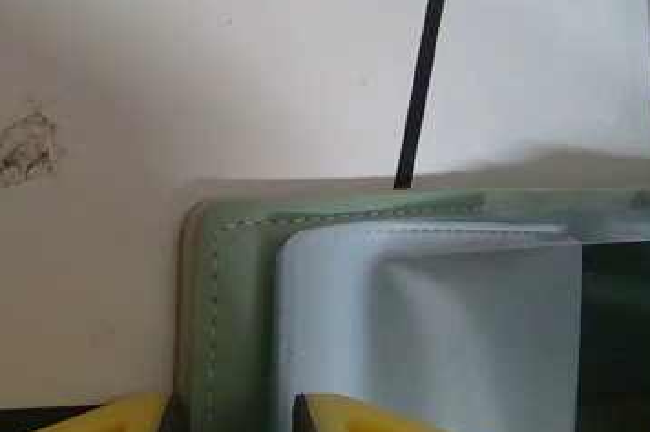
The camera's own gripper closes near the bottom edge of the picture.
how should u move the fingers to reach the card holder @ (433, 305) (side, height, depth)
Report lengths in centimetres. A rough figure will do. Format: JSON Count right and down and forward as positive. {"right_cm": 3, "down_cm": 0, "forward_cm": 2}
